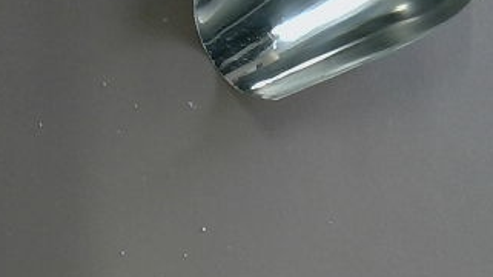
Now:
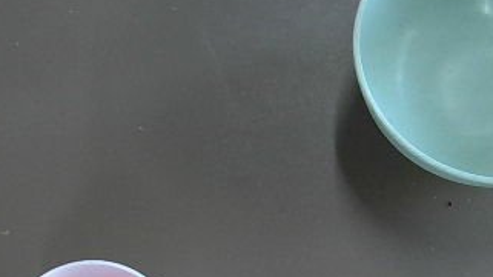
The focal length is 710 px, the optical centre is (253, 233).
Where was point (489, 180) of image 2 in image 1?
out of view
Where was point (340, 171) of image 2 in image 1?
out of view
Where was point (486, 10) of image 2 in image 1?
out of view
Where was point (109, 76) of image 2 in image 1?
out of view
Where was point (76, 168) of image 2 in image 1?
out of view
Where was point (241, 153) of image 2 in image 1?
out of view
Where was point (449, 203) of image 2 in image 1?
out of view
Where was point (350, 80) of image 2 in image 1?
out of view
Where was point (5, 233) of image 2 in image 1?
out of view
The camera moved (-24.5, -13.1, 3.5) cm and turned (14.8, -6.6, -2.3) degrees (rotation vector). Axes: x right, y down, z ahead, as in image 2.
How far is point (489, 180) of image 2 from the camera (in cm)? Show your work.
Same point in image 1: out of view, so can't triangulate
Depth ≈ 31.1 cm
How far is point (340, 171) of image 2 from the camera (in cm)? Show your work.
Same point in image 1: out of view, so can't triangulate
Depth ≈ 37.5 cm
